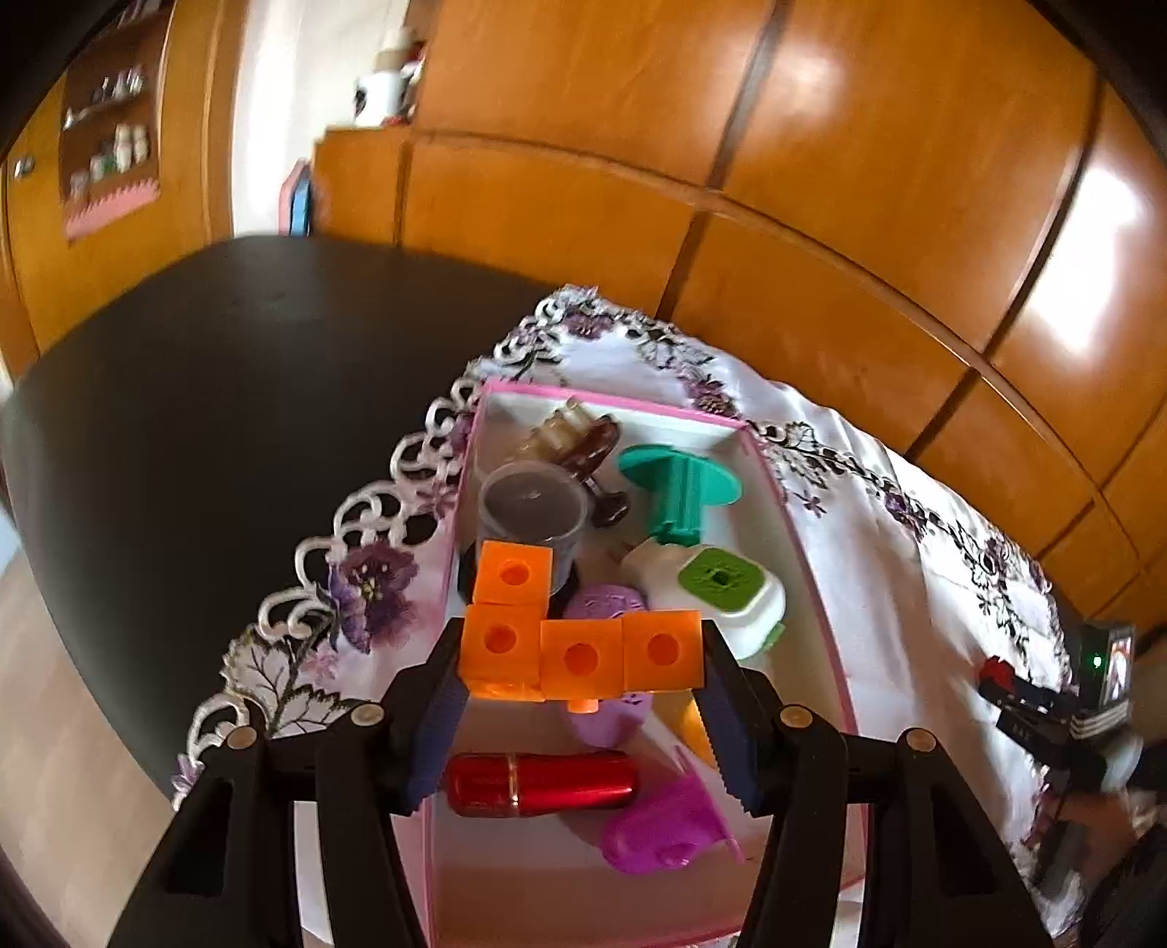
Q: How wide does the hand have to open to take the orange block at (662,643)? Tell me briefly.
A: Somewhere near 19 millimeters.
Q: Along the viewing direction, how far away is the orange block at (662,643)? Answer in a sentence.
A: It's about 104 millimeters away.
